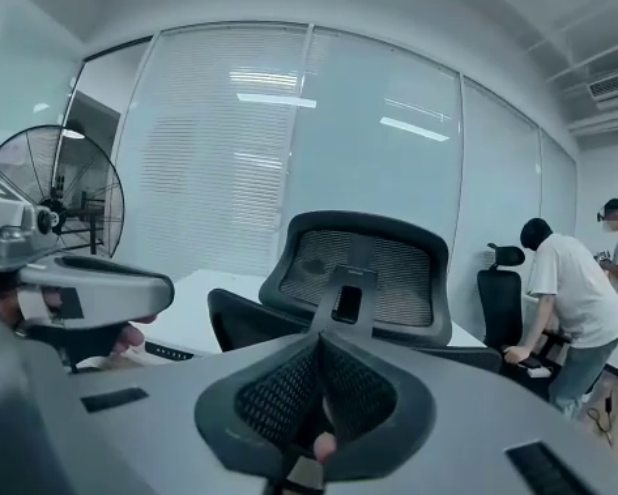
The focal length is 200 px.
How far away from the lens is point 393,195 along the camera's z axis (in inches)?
40.84

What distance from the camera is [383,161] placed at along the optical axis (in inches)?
39.45

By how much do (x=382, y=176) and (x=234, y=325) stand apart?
1.024 metres

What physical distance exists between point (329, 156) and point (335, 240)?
2.698 ft

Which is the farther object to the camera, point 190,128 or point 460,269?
point 460,269

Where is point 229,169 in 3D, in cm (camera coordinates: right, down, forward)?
(-42.7, -41.2, 96.6)

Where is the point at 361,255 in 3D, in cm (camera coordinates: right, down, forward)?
(8.2, 1.3, 30.3)

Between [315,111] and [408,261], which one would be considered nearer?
[408,261]

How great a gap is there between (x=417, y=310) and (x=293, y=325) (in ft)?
0.640

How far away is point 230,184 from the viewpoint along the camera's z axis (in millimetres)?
981

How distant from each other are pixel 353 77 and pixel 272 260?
1165 millimetres

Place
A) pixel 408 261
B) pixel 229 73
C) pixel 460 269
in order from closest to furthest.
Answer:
pixel 408 261 < pixel 229 73 < pixel 460 269

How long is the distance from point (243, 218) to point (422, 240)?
2.993 ft

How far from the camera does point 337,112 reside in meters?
0.944

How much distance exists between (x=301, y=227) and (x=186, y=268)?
99.2 centimetres

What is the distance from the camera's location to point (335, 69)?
895 mm

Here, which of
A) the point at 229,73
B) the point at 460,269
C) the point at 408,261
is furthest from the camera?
the point at 460,269

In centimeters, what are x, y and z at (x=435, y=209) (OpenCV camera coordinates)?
(77.3, -22.4, 105.9)

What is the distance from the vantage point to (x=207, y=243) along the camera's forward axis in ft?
3.362

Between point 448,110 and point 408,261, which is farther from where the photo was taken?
point 448,110

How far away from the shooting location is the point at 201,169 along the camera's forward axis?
956 mm

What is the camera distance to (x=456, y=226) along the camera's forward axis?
1079 millimetres

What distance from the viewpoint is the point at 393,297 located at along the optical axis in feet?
0.953
